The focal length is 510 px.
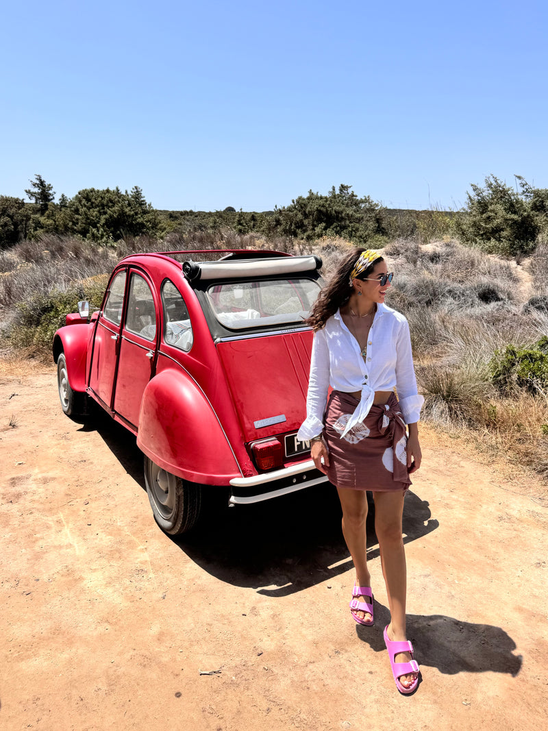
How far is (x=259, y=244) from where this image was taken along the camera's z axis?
16.7 m

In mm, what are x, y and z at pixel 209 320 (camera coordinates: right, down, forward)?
(-437, -305, 3439)

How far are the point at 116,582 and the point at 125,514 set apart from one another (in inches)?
34.8

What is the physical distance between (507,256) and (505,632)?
14.1 meters

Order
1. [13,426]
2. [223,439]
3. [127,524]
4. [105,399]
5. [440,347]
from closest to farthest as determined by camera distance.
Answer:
[223,439] < [127,524] < [105,399] < [13,426] < [440,347]

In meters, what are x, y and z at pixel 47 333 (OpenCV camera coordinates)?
(-4.12, -0.59, 9.29)

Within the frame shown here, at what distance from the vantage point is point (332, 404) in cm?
254

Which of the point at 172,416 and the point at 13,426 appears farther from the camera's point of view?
the point at 13,426

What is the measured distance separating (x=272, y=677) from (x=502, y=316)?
24.5 feet

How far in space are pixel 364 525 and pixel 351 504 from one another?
7.1 inches

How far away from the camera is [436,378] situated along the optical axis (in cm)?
611

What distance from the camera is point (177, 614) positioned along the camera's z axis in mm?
2949

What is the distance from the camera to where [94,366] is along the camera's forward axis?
203 inches

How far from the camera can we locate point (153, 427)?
343 cm

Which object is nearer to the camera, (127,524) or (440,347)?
(127,524)

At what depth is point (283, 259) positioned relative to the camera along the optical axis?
4.02 metres

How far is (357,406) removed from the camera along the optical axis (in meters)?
2.42

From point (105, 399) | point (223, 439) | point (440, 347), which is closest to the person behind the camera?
point (223, 439)

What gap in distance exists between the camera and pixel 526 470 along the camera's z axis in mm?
4695

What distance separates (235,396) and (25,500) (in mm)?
2313

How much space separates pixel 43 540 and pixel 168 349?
1.66 m

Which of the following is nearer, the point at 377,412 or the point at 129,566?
the point at 377,412

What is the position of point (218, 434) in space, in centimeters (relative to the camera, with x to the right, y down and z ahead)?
(-34, 42, 311)
